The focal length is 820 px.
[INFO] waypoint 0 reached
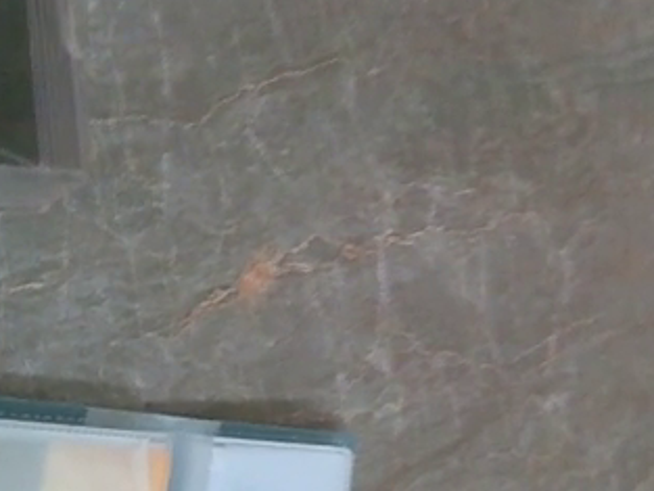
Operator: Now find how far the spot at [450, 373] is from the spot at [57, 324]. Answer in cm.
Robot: Approximately 17 cm.
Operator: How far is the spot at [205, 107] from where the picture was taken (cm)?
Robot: Approximately 24 cm.
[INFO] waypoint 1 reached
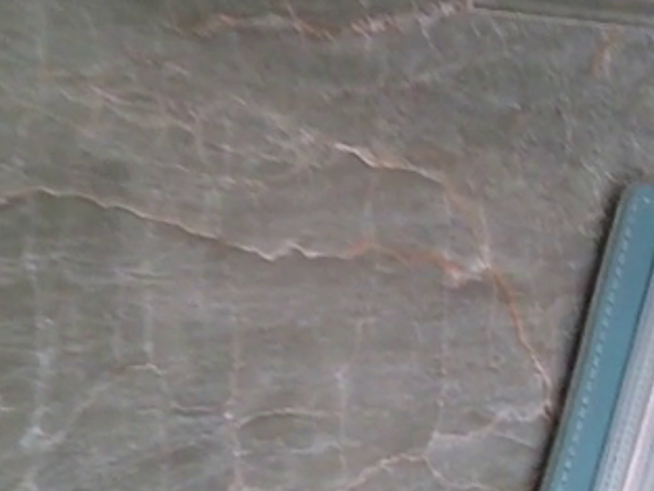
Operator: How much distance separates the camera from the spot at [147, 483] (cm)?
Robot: Approximately 15 cm.
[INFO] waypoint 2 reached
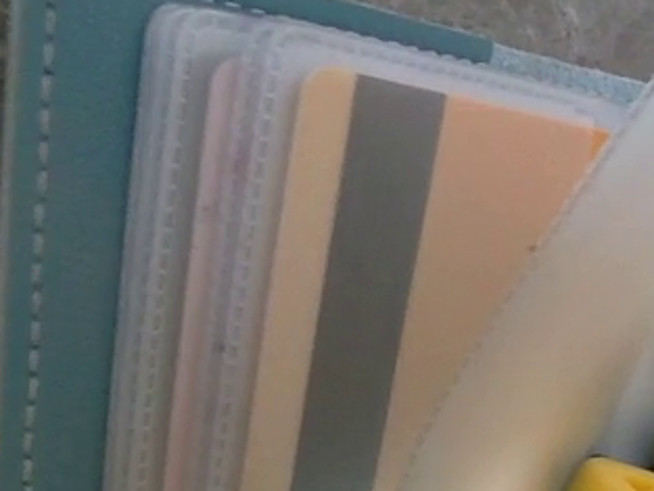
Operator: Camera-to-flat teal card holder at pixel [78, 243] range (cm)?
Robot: Approximately 9 cm.
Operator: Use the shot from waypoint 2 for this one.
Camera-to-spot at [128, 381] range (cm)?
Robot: Approximately 10 cm.
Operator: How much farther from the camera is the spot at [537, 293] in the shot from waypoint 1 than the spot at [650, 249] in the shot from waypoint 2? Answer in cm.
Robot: 7 cm.
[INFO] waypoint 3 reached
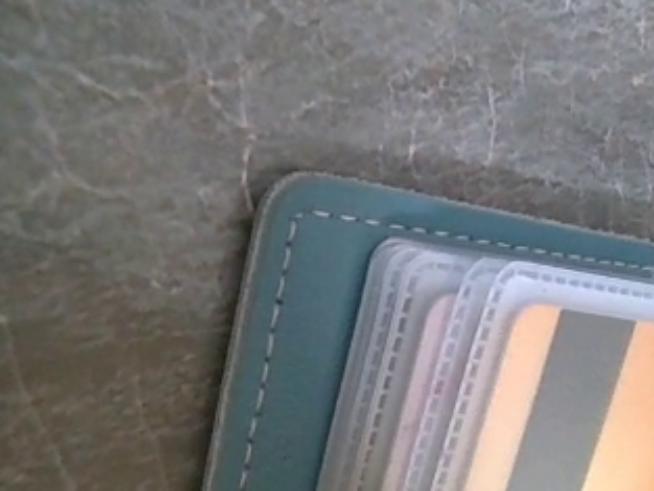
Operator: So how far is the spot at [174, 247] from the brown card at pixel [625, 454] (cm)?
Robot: Approximately 6 cm.
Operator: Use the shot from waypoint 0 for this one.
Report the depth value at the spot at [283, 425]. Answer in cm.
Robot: Approximately 26 cm.
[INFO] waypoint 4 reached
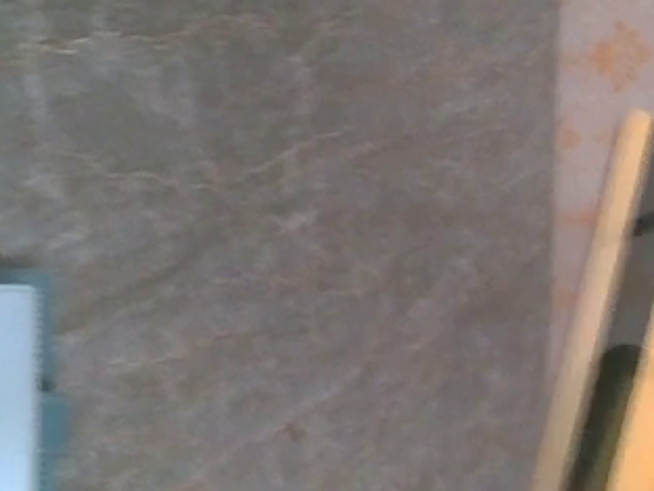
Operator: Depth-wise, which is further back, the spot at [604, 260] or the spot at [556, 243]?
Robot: The spot at [556, 243].
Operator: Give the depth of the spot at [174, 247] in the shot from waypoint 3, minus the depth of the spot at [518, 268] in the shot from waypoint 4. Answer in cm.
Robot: -54 cm.
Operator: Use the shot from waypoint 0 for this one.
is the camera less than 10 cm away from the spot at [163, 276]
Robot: No.
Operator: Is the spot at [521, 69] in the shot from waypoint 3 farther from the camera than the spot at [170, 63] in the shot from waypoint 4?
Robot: No.
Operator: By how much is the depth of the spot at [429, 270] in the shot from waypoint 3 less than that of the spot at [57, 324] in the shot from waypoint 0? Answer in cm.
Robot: 12 cm.
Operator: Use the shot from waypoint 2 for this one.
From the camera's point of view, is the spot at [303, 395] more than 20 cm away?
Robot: No.
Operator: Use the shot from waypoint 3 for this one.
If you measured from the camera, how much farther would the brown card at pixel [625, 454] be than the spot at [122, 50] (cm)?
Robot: Approximately 3 cm.
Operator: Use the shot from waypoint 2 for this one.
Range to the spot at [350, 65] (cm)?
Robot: Approximately 10 cm.
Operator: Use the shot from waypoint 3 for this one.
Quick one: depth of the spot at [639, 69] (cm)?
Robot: Approximately 11 cm.
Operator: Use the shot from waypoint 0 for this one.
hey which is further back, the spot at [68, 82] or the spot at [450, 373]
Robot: The spot at [450, 373].
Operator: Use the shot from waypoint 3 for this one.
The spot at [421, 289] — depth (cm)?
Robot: Approximately 8 cm.
